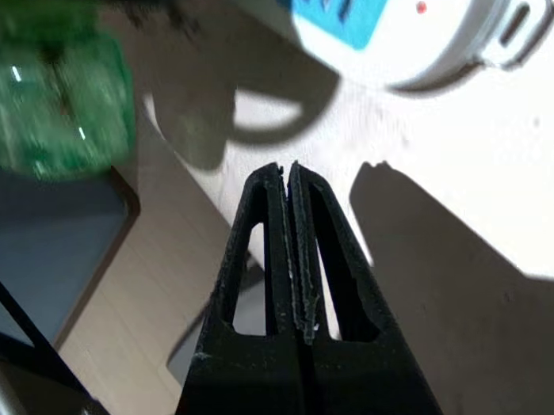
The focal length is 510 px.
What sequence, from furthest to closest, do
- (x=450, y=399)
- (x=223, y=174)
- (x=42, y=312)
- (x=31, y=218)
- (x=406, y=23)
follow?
1. (x=42, y=312)
2. (x=31, y=218)
3. (x=223, y=174)
4. (x=450, y=399)
5. (x=406, y=23)

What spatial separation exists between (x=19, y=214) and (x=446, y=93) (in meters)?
1.070

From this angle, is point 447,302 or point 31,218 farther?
point 31,218

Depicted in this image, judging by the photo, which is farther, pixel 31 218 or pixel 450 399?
pixel 31 218

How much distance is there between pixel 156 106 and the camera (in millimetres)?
237

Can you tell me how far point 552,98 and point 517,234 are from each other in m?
0.040

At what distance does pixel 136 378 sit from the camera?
4.816ft

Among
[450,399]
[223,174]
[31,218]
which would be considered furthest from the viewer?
[31,218]

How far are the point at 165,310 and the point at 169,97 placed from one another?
122.3 centimetres

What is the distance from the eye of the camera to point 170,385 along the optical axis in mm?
1390

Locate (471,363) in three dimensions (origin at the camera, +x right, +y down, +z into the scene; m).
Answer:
(0.062, 0.049, 0.169)

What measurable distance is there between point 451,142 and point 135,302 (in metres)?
1.399

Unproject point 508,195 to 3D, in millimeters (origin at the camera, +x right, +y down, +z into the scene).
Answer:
(68, -4, 158)

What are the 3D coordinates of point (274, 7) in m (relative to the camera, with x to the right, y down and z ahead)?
(-0.001, -0.065, 0.165)

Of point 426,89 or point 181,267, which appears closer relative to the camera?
point 426,89

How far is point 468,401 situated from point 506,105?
0.094m

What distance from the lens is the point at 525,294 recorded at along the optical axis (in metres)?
0.158

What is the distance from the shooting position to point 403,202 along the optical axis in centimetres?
17.6

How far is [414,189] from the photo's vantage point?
17.3cm

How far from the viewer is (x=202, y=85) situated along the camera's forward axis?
22.0cm

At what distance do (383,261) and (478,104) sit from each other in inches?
2.36

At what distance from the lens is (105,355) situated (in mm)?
1551

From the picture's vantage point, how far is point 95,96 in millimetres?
162
